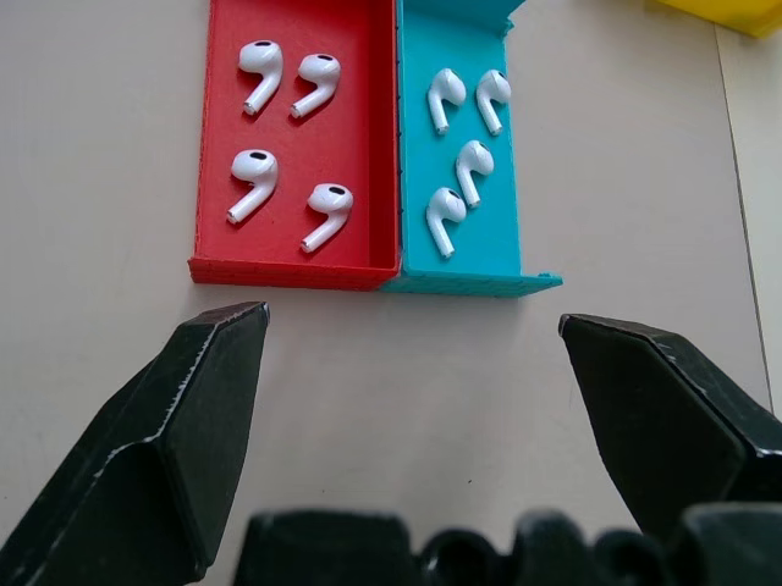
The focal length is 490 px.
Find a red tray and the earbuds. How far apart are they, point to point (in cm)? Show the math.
Red tray: at (220, 184), depth ≈ 18.9 cm
Earbuds: at (260, 169), depth ≈ 18.5 cm
Offset in the image plane ≈ 1.8 cm
Depth offset = 18.9 − 18.5 = 0.4 cm
Total distance = √(offset in the image plane² + depth offset²) = √(1.8² + 0.4²) = 1.8 cm
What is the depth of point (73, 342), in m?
0.163
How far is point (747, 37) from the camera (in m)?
0.332
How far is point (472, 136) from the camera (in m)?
0.235
